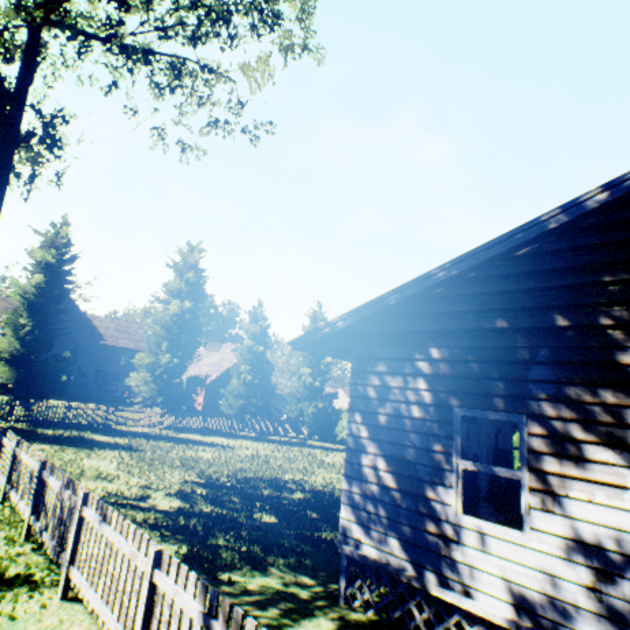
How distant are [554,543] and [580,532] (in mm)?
351

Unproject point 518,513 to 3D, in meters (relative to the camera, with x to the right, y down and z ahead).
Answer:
(5.51, 5.37, 13.24)

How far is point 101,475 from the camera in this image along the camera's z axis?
14.5m

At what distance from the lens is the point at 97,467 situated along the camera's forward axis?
15.5 metres

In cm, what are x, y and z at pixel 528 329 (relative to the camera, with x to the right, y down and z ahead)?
(303, 17, 667)

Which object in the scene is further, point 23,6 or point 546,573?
point 23,6

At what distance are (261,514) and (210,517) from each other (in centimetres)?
167

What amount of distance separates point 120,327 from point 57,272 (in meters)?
42.1

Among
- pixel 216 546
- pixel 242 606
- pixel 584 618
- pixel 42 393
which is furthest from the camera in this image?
pixel 42 393

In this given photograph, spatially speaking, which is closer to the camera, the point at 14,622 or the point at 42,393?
the point at 14,622

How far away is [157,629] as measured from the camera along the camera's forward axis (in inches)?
190

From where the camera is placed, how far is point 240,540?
33.3ft

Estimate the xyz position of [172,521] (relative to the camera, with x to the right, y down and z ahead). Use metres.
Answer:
(-3.52, 4.96, 10.85)

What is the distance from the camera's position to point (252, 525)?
11339 millimetres

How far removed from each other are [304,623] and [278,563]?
2.37 m

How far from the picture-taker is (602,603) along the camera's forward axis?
5.65m

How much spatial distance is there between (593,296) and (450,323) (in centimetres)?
200

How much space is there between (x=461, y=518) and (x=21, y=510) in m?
8.51

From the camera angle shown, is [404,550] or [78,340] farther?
[78,340]

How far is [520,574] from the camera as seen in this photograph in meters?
6.23

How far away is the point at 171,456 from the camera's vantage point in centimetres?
1944

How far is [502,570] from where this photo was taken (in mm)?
6380

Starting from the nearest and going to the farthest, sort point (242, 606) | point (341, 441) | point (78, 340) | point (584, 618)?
point (584, 618)
point (242, 606)
point (341, 441)
point (78, 340)
